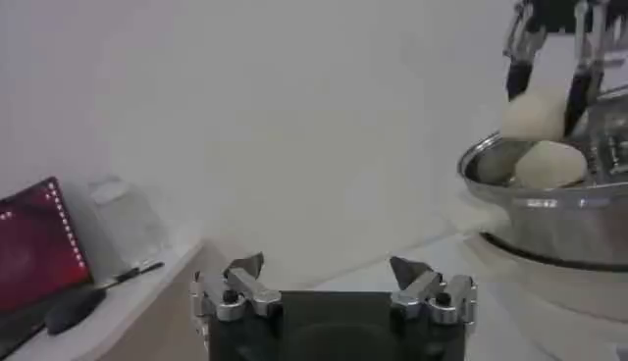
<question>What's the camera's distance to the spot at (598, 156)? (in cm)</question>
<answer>41.4cm.</answer>
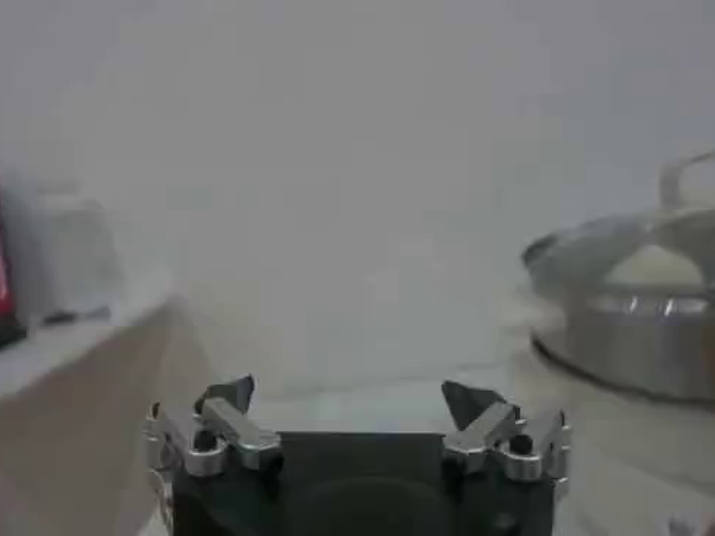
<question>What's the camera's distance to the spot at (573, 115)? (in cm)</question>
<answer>64.3cm.</answer>
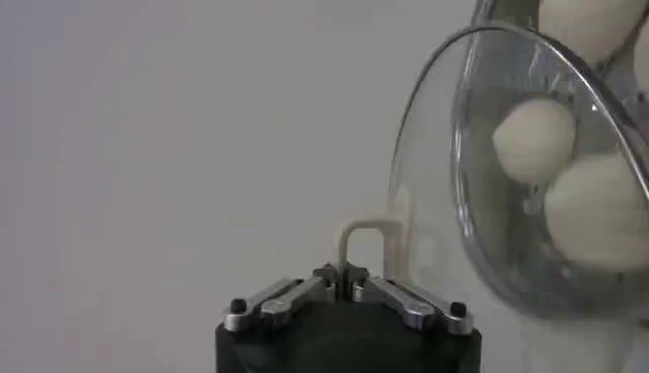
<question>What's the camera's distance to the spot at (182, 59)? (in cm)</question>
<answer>50.8cm.</answer>
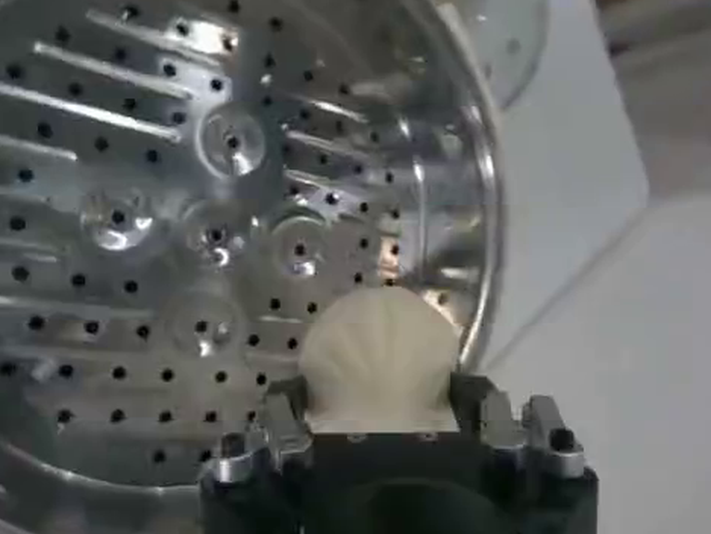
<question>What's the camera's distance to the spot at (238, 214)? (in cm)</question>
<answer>28.2cm.</answer>
